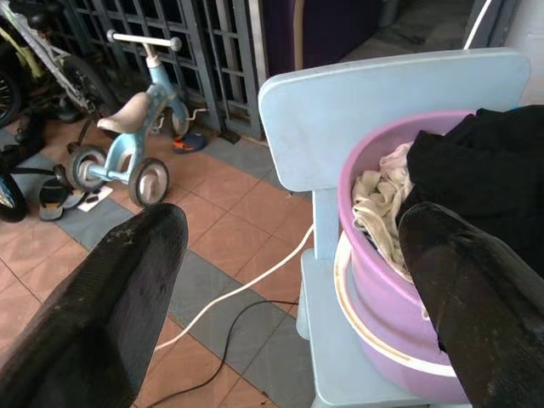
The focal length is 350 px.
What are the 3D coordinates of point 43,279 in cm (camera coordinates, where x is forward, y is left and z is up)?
(104.0, 70.5, -23.1)

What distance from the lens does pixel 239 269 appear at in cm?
100.5

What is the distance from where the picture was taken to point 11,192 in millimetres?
1182

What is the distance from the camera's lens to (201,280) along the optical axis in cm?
99.3

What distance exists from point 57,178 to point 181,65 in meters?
0.63

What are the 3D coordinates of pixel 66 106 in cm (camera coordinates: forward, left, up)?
(154.7, 94.5, 44.0)

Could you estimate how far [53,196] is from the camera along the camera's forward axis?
4.023 ft

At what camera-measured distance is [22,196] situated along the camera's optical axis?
3.994ft

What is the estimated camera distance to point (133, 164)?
3.819ft

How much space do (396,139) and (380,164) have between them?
0.04 m

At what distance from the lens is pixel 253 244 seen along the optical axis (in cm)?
105.4

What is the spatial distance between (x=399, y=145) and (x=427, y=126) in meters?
0.04

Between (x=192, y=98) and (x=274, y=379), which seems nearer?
(x=274, y=379)

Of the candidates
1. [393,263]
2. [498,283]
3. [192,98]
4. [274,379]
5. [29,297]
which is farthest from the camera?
[192,98]

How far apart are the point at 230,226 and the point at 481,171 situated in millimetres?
849

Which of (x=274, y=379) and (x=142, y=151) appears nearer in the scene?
(x=274, y=379)

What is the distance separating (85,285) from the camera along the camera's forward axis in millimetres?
60

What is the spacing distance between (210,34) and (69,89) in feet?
2.19

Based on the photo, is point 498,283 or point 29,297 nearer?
point 498,283

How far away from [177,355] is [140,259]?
91.5 cm

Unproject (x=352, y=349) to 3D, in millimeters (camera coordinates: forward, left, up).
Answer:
(525, -119, -225)

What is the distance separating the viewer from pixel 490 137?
366 mm

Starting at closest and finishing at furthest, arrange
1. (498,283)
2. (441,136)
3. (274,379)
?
(498,283) < (441,136) < (274,379)
